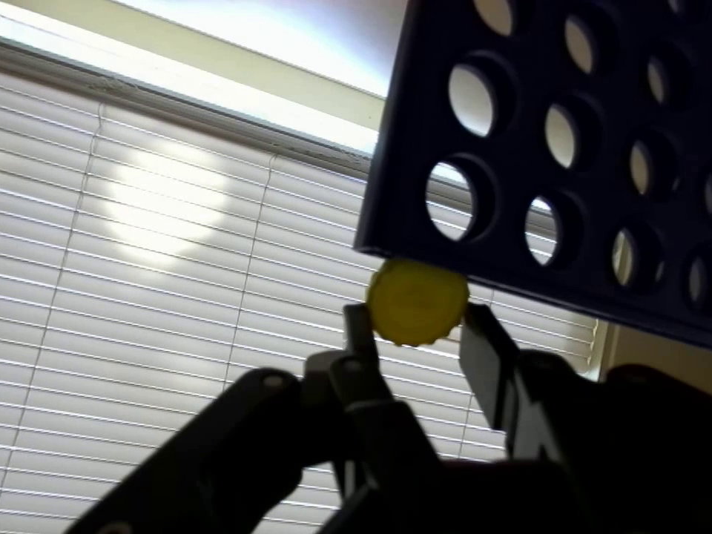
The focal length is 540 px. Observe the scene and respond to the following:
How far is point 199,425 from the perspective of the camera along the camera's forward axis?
3.99 inches

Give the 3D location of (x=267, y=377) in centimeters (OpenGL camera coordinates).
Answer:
(-1.9, -2.4, -11.7)

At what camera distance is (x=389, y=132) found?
0.152m

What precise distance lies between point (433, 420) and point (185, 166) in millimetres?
429

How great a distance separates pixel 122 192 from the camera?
56.7 centimetres

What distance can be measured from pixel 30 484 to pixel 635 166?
0.603 metres

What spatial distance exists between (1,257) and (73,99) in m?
0.179

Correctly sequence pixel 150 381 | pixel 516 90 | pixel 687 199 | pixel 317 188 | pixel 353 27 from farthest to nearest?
pixel 317 188 > pixel 150 381 > pixel 353 27 > pixel 687 199 > pixel 516 90

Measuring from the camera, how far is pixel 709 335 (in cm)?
19.8

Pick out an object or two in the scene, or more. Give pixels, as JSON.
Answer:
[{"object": "yellow ring", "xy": [417, 303]}]

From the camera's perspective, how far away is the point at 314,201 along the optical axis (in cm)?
64.3

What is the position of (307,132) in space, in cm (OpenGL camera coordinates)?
(-6.0, 16.4, -66.1)

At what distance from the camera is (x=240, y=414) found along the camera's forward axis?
10.4cm

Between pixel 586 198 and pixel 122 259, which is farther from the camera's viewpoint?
pixel 122 259

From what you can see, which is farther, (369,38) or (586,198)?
(369,38)

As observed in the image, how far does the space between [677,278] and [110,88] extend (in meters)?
0.556

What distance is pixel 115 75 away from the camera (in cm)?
56.3

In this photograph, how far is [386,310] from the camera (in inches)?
6.24
